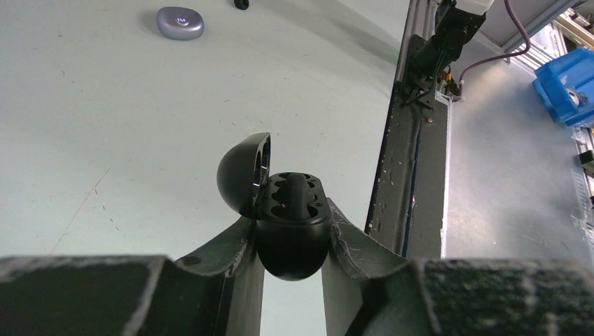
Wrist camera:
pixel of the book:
not in frame
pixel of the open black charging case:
column 291, row 203
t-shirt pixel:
not visible
